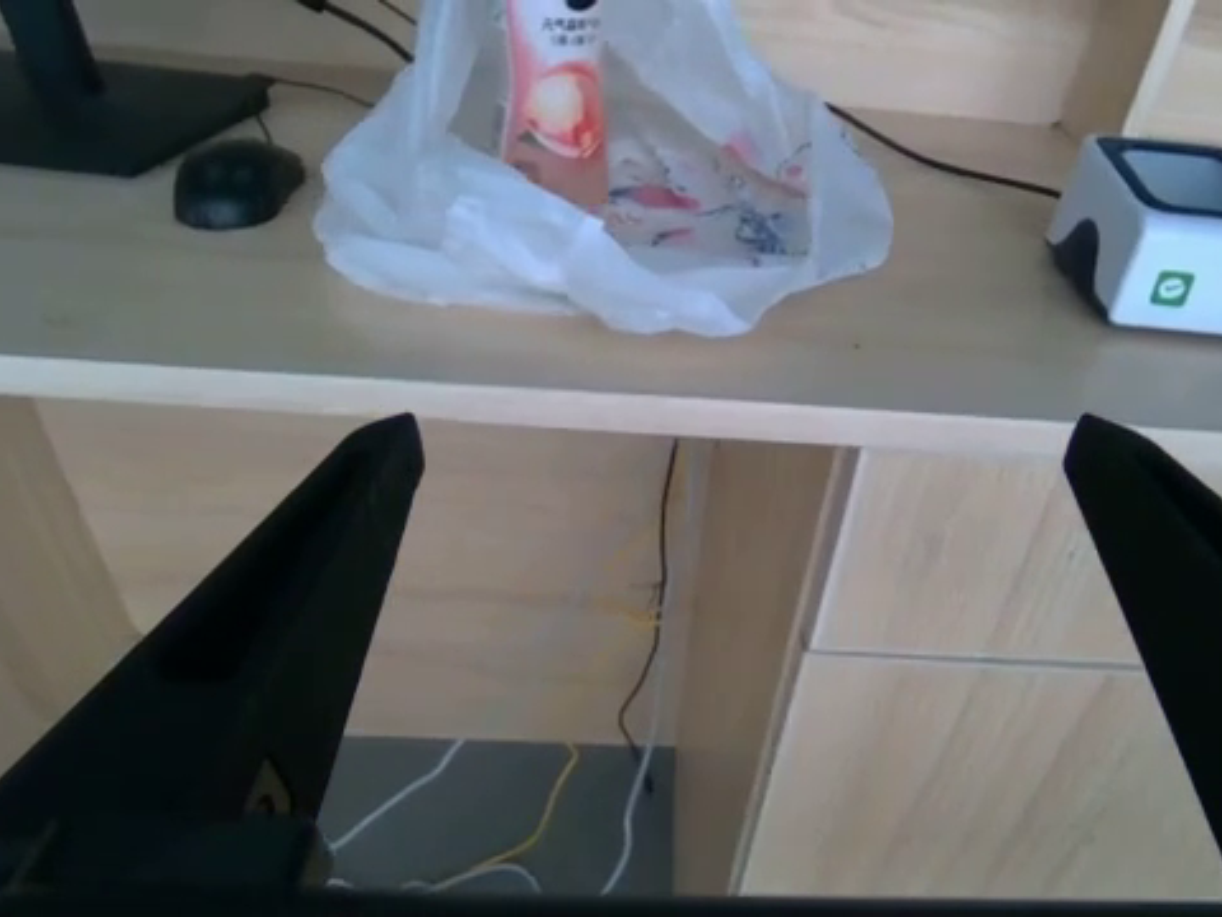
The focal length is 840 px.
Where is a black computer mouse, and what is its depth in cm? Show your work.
Position in the image: (240, 177)
Edge pixels: (176, 185), (301, 185)
Size in pixels = 301 - 176 = 125 px
Actual size ≈ 6.5 cm
Distance = focal length · actual size / size in pixels = 840 · 6.5 / 125 = 43.7 cm
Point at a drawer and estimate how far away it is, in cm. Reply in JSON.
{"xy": [971, 576], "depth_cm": 42.0}
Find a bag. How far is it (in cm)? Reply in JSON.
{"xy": [749, 215], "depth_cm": 50.0}
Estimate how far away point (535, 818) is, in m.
1.21
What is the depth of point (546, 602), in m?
1.12
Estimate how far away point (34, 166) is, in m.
0.49
